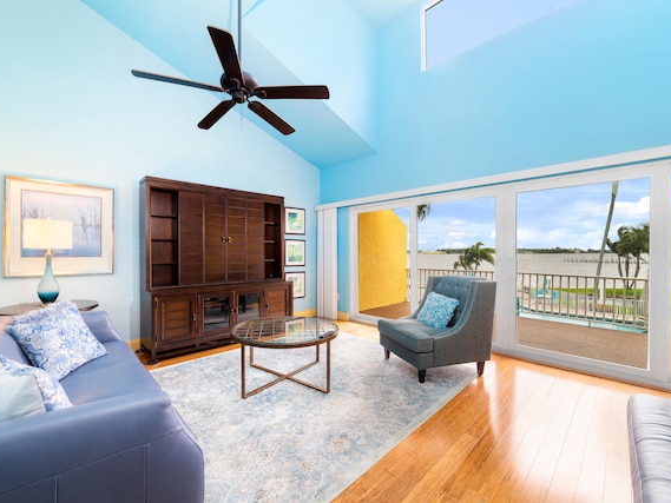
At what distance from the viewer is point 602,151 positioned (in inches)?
113

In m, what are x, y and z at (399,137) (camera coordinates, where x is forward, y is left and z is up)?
(4.32, -0.91, 1.65)

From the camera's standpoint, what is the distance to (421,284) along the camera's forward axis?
433 centimetres

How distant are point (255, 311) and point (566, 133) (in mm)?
4031

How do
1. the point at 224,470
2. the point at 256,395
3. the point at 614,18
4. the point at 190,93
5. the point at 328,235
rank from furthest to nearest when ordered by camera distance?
the point at 328,235, the point at 190,93, the point at 614,18, the point at 256,395, the point at 224,470

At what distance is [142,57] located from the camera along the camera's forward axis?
3449 mm

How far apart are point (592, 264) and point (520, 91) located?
1.98 metres

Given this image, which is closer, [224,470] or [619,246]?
[224,470]

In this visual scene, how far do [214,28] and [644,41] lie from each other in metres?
3.56

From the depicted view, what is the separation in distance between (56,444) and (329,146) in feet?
14.7

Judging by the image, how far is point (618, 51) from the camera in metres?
2.79

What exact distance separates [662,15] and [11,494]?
4.84m

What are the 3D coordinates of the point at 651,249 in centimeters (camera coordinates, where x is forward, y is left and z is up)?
(268, -271, 2)

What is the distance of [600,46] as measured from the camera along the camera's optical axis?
2.87m

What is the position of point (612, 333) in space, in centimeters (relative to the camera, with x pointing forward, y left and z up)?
(340, -304, -91)

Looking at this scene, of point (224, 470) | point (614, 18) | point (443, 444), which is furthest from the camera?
point (614, 18)

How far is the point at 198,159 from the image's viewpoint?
3.91 meters

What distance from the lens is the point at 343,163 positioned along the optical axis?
200 inches

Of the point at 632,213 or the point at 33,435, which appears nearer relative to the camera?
the point at 33,435

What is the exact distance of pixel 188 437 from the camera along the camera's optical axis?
1130mm

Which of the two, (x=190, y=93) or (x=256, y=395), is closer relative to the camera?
(x=256, y=395)

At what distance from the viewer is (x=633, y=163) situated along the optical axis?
9.00 feet

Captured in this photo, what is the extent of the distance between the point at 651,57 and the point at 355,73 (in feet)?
9.76
